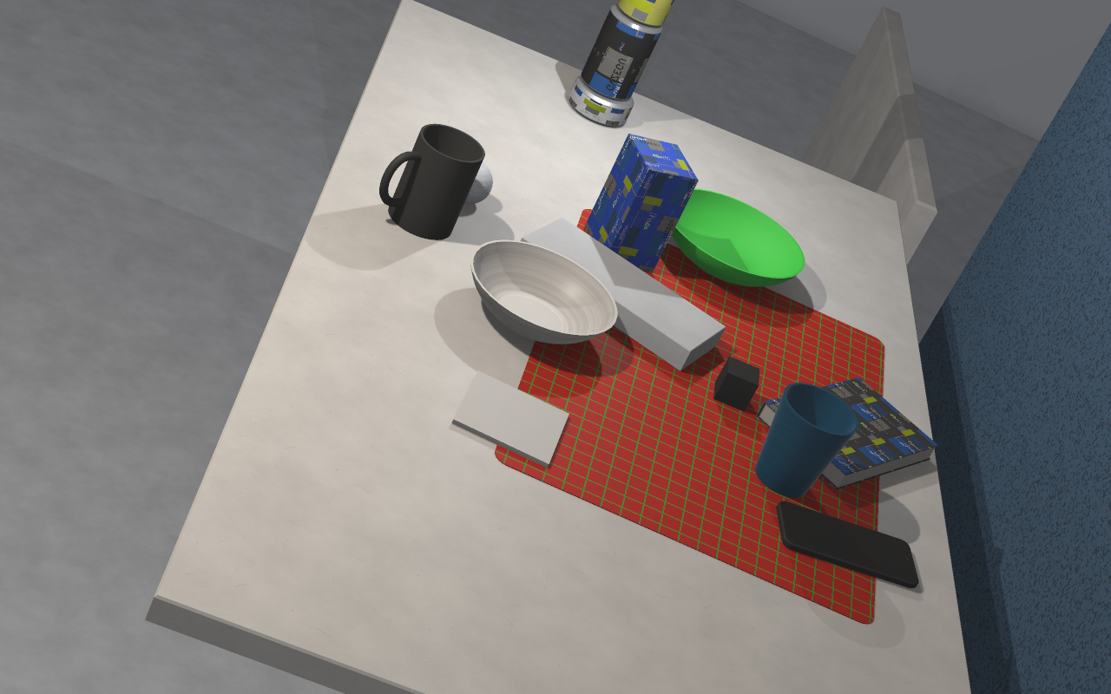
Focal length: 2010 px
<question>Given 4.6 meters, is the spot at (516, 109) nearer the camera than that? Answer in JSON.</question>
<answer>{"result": true}</answer>
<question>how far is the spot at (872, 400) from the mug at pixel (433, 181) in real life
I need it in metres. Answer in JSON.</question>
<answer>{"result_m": 0.56}</answer>
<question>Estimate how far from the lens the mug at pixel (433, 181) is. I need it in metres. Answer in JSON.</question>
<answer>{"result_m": 2.20}</answer>
